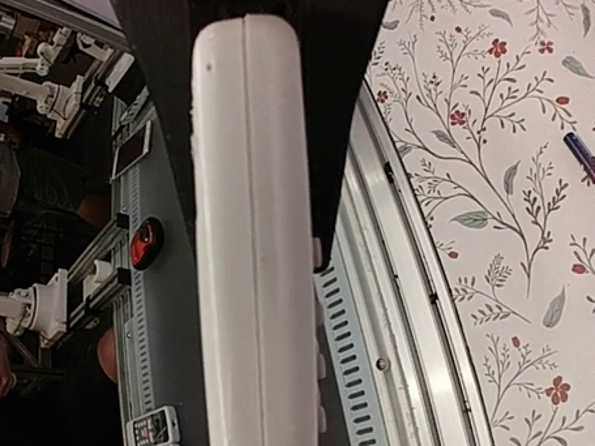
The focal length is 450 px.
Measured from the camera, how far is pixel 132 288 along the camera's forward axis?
2.318 ft

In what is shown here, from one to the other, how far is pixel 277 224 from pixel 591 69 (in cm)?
35.4

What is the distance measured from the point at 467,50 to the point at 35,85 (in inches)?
47.25

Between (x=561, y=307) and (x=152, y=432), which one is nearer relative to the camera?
(x=561, y=307)

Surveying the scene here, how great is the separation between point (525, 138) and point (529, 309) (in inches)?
5.27

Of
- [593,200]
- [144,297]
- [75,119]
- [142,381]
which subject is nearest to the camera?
[593,200]

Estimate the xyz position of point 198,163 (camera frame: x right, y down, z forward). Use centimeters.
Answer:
(-1.4, -0.8, 6.1)

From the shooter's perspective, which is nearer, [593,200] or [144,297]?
[593,200]

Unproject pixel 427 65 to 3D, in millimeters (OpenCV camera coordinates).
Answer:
(128, -153, 406)

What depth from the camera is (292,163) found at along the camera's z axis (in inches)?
2.39

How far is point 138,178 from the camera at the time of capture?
78.3cm

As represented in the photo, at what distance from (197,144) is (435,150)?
35.1 cm

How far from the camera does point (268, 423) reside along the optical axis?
59 mm

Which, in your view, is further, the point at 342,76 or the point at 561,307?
the point at 561,307

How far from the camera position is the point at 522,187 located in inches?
12.49

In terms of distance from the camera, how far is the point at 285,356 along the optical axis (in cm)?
6.0

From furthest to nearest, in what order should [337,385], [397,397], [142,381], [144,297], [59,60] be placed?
[59,60] > [144,297] > [142,381] > [337,385] > [397,397]

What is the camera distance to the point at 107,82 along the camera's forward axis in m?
0.935

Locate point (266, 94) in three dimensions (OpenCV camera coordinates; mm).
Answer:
(-4, -18, 60)

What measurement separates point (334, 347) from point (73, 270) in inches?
27.77

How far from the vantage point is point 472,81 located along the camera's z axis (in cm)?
36.7

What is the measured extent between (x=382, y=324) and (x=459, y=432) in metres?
0.116

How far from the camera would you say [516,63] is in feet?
1.116
